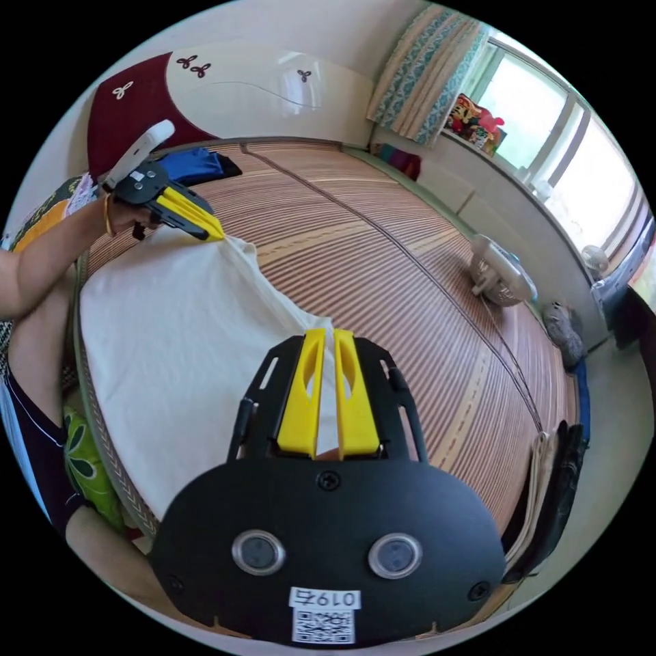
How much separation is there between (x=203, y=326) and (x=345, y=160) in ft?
5.316

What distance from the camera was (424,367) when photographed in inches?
16.23

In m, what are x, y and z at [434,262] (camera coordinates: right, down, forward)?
(0.420, -0.282, 0.677)

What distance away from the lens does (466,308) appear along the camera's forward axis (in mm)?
610

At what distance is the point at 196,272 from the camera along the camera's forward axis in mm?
346

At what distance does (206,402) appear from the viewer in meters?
0.265

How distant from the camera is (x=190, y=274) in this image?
34.1 centimetres

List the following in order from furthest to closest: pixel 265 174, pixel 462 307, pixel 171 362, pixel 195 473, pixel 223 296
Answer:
pixel 265 174, pixel 462 307, pixel 223 296, pixel 171 362, pixel 195 473

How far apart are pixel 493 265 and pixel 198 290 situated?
3.320 feet

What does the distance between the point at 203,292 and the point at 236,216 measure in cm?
30.7

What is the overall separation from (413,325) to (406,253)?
321mm

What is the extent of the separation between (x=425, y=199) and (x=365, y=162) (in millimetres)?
646

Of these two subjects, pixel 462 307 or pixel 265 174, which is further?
pixel 265 174

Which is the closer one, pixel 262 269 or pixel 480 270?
pixel 262 269

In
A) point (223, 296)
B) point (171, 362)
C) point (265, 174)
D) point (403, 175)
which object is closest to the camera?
point (171, 362)

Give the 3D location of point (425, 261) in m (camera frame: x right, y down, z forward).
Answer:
(0.365, -0.273, 0.653)

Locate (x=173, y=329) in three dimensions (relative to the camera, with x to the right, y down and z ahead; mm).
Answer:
(-301, -7, 297)

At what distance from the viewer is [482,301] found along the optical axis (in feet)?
2.309

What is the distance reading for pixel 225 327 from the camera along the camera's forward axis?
1.065 ft

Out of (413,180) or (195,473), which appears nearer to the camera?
(195,473)

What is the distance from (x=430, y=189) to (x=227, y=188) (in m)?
1.830

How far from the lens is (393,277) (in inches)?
20.93

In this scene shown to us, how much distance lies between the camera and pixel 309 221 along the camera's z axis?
55.1cm
